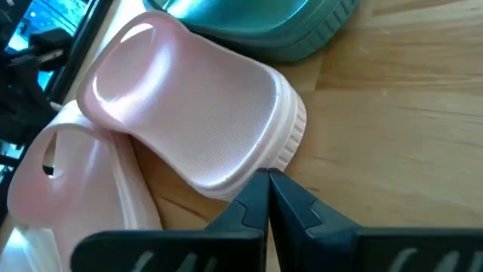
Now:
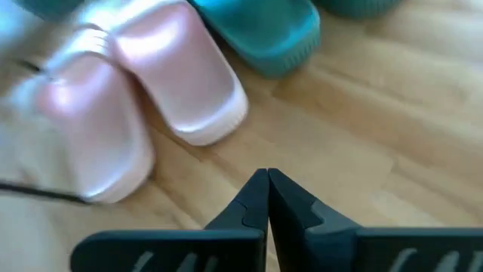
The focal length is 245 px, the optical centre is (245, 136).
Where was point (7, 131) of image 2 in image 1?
[31, 244]
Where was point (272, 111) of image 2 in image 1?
[327, 112]
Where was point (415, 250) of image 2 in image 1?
on the gripper
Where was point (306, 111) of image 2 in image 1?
[392, 88]
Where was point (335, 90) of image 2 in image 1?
[435, 29]
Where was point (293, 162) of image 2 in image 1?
[415, 194]
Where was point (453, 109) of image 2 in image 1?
out of view
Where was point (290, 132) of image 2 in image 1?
[379, 135]
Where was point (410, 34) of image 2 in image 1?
out of view
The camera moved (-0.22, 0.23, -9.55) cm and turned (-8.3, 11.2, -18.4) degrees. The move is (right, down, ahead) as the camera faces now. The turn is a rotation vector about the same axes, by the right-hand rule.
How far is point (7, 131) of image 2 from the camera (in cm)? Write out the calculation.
Match in image 1: (31, 244)
Lens distortion: small
With the camera's turn undone = (31, 244) rotated by (8.3, -11.2, 18.4) degrees = (-85, 130)
Shift in x = -85 - 7 = -92 px
Pixels from centre = -85 - 245 = -330 px
Depth = (focal length · move right - pixels from centre · move ahead) / shift = (245 · (-0.22) - (-330) · (-9.55)) / (-92) = (-53.9 - 3151.5) / (-92) = -3205.4 / (-92) = 34.8 cm
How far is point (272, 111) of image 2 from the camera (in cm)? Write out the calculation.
Match in image 1: (327, 112)
Lens distortion: small
With the camera's turn undone = (327, 112) rotated by (8.3, -11.2, 18.4) degrees = (287, 97)
Shift in x = 287 - 272 = 15 px
Pixels from centre = 287 - 245 = 42 px
Depth = (focal length · move right - pixels from centre · move ahead) / shift = (245 · (-0.22) - 42 · (-9.55)) / 15 = (-53.9 - (-401.1)) / 15 = 347.2 / 15 = 23.1 cm
